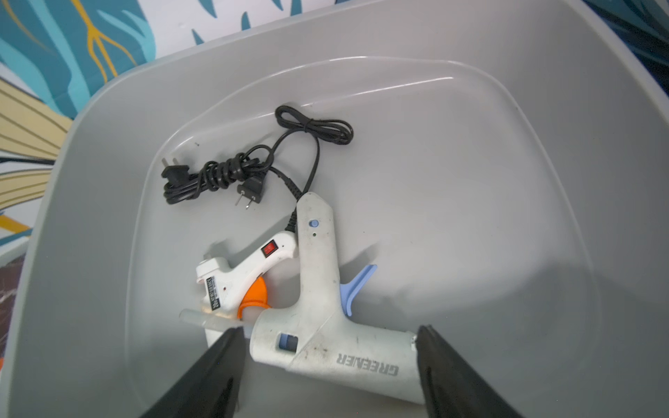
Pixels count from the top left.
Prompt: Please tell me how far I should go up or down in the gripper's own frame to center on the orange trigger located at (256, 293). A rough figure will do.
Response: 8 centimeters down

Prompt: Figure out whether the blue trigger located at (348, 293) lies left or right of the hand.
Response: right

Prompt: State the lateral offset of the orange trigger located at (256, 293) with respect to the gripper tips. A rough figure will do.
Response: 7 centimeters to the left

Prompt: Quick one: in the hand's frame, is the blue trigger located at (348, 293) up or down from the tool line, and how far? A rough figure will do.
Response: 7 centimeters down

